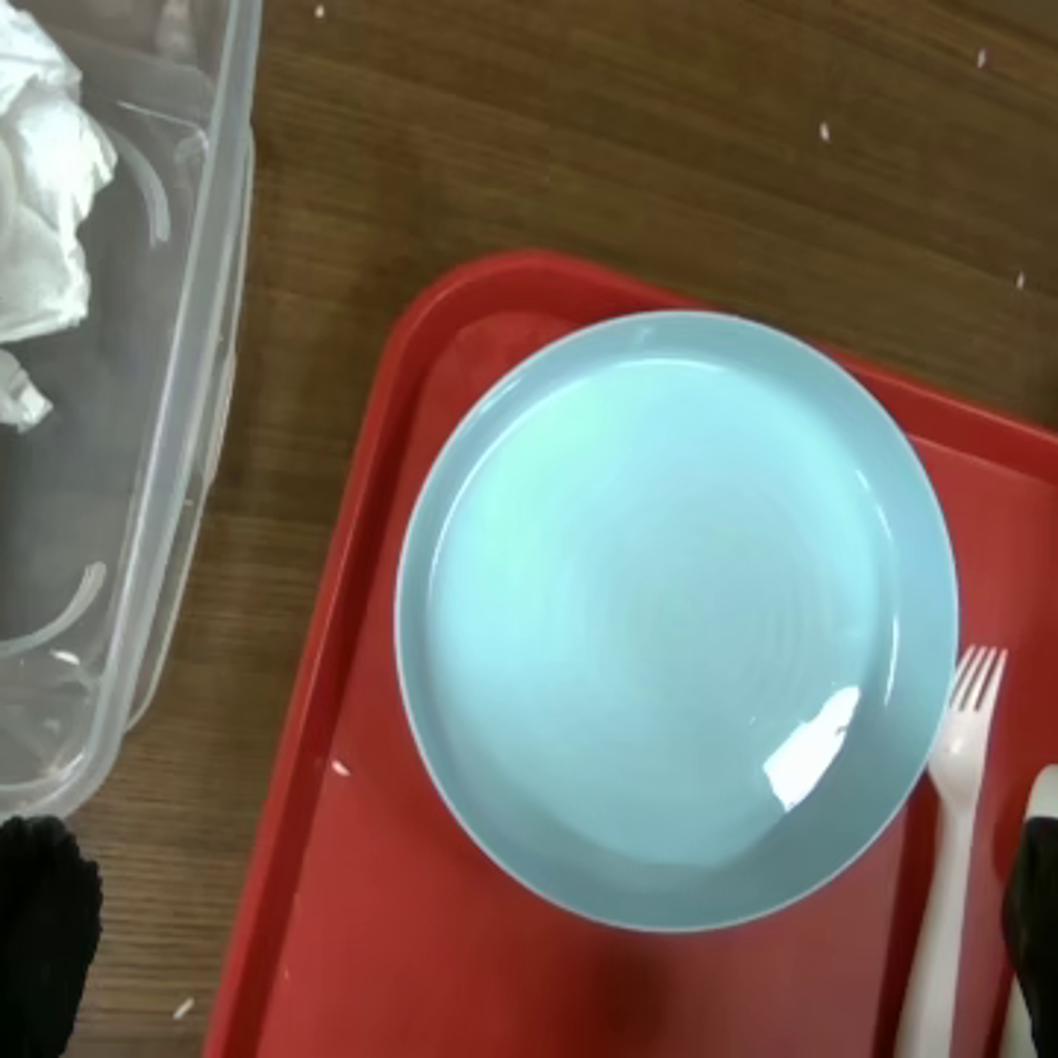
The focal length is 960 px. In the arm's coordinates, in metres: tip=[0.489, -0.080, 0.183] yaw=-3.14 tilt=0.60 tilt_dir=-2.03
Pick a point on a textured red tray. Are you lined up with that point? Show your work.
Textured red tray: at (404, 956)
Going straight down, the gripper lands at: (356, 692)
Error right in the picture ≈ 0.015 m
Error up in the picture ≈ -0.077 m
Picture right, in the arm's axes = (cos(yaw), sin(yaw)) = (cos(-3.14), sin(-3.14)) = (-1.000, -0.002)
Picture up, in the arm's axes = (-sin(yaw), cos(yaw)) = (0.002, -1.000)
Move = error right · picture right + error up · picture up = 0.015 · (-1.000, -0.002) + (-0.077) · (0.002, -1.000) = (-0.015, 0.077) m
Target = tip + move = (0.489, -0.080) + (-0.015, 0.077) = (0.474, -0.003) m
Distance to move = √((-0.015)² + 0.077²) = 0.078 m
Lined up (within 0.02 m)? 0.078 ≥ 0.02, so no
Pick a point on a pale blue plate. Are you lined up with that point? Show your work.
Pale blue plate: at (677, 615)
Going straight down, the gripper lands at: (356, 692)
Error right in the picture ≈ 0.099 m
Error up in the picture ≈ 0.023 m
Picture right, in the arm's axes = (cos(yaw), sin(yaw)) = (cos(-3.14), sin(-3.14)) = (-1.000, -0.002)
Picture up, in the arm's axes = (-sin(yaw), cos(yaw)) = (0.002, -1.000)
Move = error right · picture right + error up · picture up = 0.099 · (-1.000, -0.002) + 0.023 · (0.002, -1.000) = (-0.099, -0.023) m
Target = tip + move = (0.489, -0.080) + (-0.099, -0.023) = (0.390, -0.103) m
Distance to move = √((-0.099)² + (-0.023)²) = 0.102 m
Lined up (within 0.02 m)? 0.102 ≥ 0.02, so no
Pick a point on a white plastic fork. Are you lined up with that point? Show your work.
White plastic fork: at (956, 759)
Going straight down, the gripper lands at: (356, 692)
Error right in the picture ≈ 0.203 m
Error up in the picture ≈ -0.026 m
Picture right, in the arm's axes = (cos(yaw), sin(yaw)) = (cos(-3.14), sin(-3.14)) = (-1.000, -0.002)
Picture up, in the arm's axes = (-sin(yaw), cos(yaw)) = (0.002, -1.000)
Move = error right · picture right + error up · picture up = 0.203 · (-1.000, -0.002) + (-0.026) · (0.002, -1.000) = (-0.203, 0.026) m
Target = tip + move = (0.489, -0.080) + (-0.203, 0.026) = (0.286, -0.054) m
Distance to move = √((-0.203)² + 0.026²) = 0.205 m
Lined up (within 0.02 m)? 0.205 ≥ 0.02, so no
